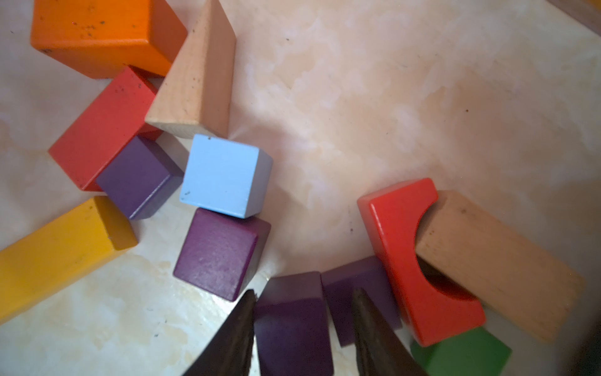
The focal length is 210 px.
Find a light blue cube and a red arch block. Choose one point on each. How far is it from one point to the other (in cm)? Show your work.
Light blue cube: pixel (224, 175), depth: about 9.1 cm
Red arch block: pixel (406, 260), depth: about 8.7 cm
Offset in the image plane: about 8.3 cm
Depth offset = 9.1 - 8.7 = 0.4 cm
Distance = sqrt(offset in the image plane^2 + depth offset^2) = sqrt(8.3^2 + 0.4^2) = 8.3 cm
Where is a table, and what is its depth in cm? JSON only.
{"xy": [390, 97], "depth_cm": 12.1}
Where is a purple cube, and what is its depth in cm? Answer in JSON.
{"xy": [218, 253], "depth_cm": 8.9}
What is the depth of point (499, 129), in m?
0.117
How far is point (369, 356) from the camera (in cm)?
8.1
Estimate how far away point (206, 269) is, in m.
0.089
